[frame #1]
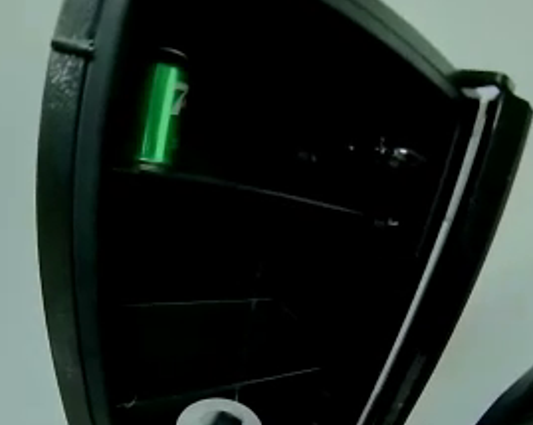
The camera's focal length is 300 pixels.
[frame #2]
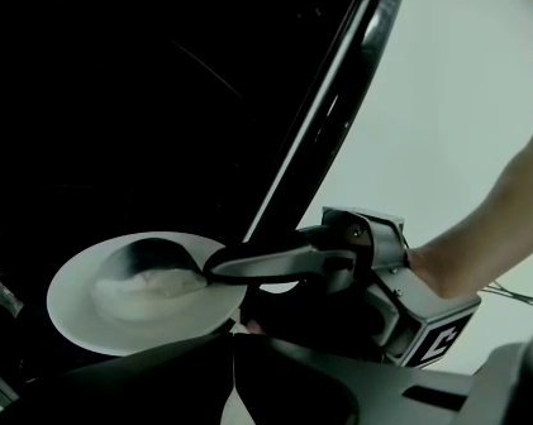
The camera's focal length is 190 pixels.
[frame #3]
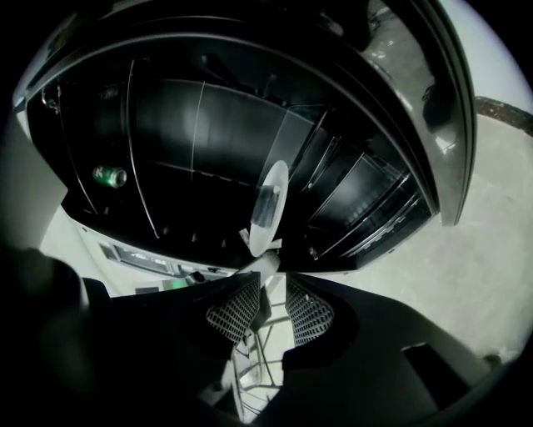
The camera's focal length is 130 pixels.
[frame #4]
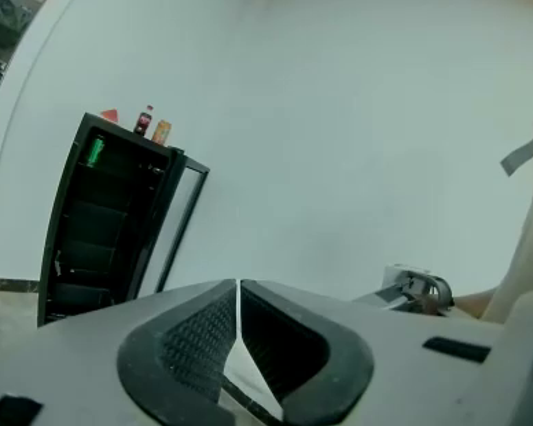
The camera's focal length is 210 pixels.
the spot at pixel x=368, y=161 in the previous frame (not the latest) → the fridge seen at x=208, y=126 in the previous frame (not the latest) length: 0.44 m
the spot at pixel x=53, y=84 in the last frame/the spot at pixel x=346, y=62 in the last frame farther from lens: The spot at pixel x=346, y=62 in the last frame
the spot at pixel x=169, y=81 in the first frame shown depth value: 0.29 m
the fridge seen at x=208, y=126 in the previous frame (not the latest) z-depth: 0.29 m
